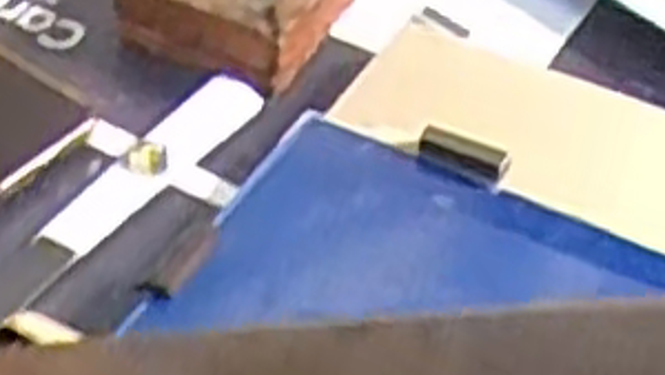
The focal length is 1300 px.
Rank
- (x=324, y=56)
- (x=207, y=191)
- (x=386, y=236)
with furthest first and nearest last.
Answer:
(x=324, y=56) > (x=207, y=191) > (x=386, y=236)

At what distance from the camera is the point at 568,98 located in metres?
0.65

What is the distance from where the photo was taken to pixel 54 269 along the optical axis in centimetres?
56.9

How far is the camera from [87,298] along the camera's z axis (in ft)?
1.81

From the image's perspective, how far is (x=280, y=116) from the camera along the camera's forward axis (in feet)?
2.10

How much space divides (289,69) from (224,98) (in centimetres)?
3.5

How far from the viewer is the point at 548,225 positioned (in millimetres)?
562

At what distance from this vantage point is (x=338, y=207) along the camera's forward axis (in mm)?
563

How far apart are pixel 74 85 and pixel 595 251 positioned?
262mm

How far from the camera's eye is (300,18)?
64.1 centimetres

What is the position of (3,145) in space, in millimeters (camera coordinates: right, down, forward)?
(-153, -20, 604)

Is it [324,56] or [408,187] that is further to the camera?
[324,56]

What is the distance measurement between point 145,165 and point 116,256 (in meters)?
0.05

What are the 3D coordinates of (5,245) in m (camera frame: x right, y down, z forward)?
(-0.145, 0.026, 0.576)

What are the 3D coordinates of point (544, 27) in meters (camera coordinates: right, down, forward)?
(0.116, -0.088, 0.717)

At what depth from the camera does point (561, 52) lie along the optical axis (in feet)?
2.24

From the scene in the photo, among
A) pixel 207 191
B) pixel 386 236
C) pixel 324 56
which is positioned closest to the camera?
pixel 386 236

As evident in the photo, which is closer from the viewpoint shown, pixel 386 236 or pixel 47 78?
pixel 386 236

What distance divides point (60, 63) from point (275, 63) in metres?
0.11

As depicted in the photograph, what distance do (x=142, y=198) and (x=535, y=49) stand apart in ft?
0.83

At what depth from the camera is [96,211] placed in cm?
58.9
